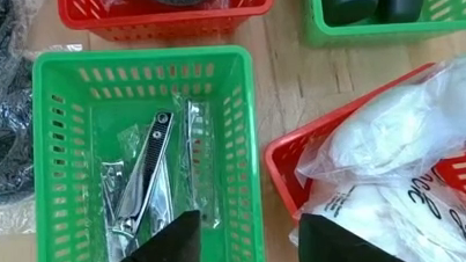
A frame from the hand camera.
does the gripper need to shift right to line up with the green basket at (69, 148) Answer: No
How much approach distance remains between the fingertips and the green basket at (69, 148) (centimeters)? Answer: 11.0 cm
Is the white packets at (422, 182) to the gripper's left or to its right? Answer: Right
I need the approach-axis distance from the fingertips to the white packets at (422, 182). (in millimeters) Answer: 67 mm
